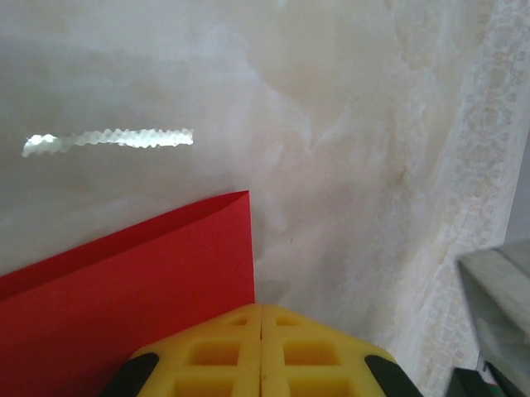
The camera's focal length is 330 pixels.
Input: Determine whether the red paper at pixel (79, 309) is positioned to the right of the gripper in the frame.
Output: No
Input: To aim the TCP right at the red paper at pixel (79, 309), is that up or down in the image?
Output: Up
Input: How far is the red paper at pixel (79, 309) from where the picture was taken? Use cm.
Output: 5.7 centimetres
